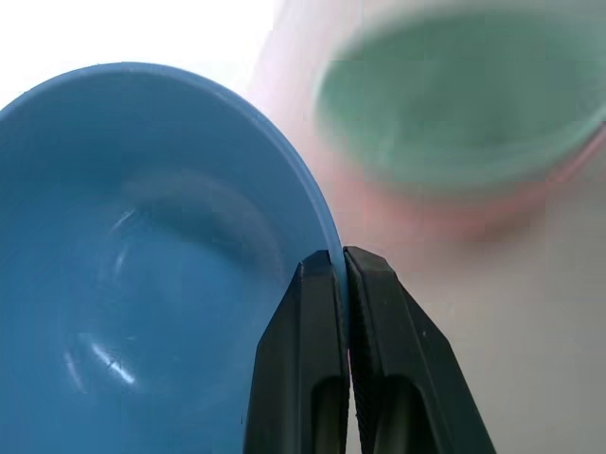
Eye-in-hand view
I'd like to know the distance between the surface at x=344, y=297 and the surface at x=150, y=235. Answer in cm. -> Straight line: 8.7 centimeters.
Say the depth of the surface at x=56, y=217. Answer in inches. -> Roughly 5.4 inches.
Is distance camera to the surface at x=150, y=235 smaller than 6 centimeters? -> no
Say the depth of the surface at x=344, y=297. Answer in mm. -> About 81 millimeters from the camera.
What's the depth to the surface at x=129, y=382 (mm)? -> Somewhere near 138 millimeters.
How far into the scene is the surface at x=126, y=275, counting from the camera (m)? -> The camera is 0.139 meters from the surface at x=126, y=275.
